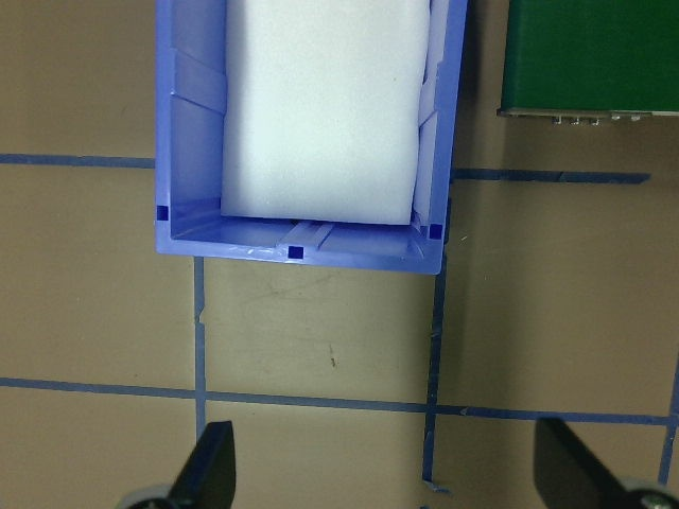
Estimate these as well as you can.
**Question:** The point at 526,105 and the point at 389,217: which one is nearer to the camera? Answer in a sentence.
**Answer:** In the comparison between the point at 526,105 and the point at 389,217, the closer to the camera is the point at 526,105.

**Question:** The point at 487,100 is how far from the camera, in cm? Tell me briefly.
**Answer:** The scene depth at the point at 487,100 is 44.4 cm.

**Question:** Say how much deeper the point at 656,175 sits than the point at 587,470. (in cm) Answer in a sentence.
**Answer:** The extra depth of the point at 656,175 over the point at 587,470 is 33.1 cm.

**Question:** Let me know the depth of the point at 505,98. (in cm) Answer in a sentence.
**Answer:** Relative to the camera, the point at 505,98 sits at a depth of 38.2 cm.

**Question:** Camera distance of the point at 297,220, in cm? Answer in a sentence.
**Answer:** From where the picture was taken, the point at 297,220 is about 45.2 cm away.

